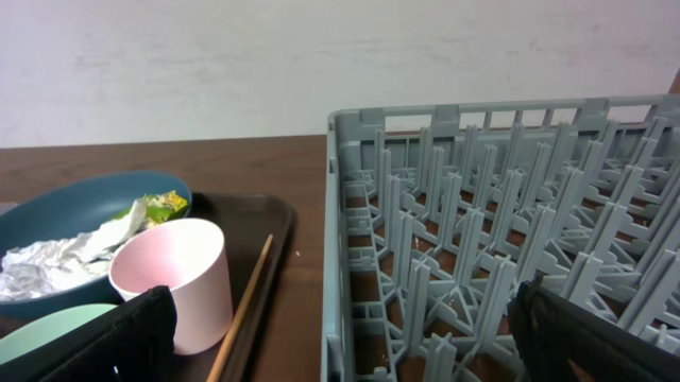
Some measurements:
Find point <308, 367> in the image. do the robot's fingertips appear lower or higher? Higher
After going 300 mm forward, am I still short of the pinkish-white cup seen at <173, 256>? No
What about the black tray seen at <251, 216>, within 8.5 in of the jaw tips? No
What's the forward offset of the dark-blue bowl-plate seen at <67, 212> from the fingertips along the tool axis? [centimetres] 27.2 cm
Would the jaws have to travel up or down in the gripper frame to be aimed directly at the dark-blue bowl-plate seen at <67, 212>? Down
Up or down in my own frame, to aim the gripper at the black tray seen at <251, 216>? Down
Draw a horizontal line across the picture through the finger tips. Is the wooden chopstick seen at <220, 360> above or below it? Below
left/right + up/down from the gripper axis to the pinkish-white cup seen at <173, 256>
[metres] Left 0.131 m, down 0.092 m
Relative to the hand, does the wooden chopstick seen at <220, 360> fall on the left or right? Left
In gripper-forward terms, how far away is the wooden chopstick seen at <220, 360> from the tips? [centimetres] 10.6 cm
